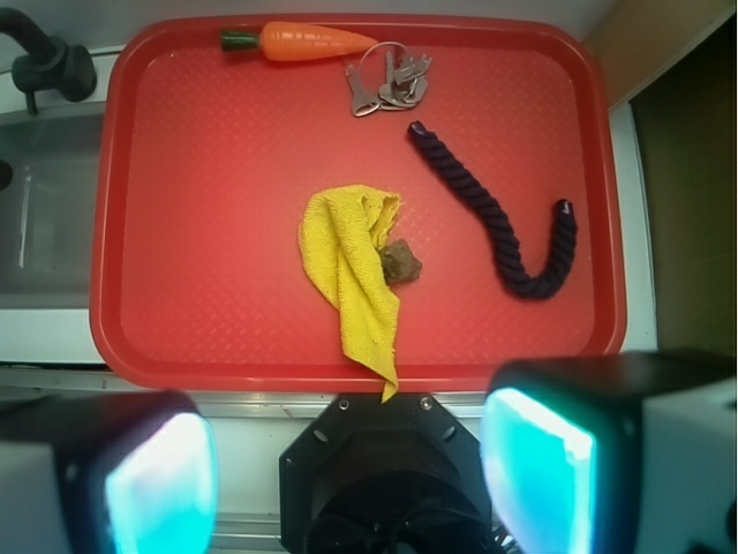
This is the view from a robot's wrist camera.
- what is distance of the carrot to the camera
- The carrot sits about 28.6 cm away.
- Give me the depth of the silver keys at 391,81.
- 30.2 cm from the camera.
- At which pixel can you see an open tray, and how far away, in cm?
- 174,208, 29.5 cm
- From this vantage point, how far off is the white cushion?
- There isn't a white cushion in this view.
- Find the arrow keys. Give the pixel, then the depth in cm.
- I'd need a view that shows the arrow keys, and this one doesn't.
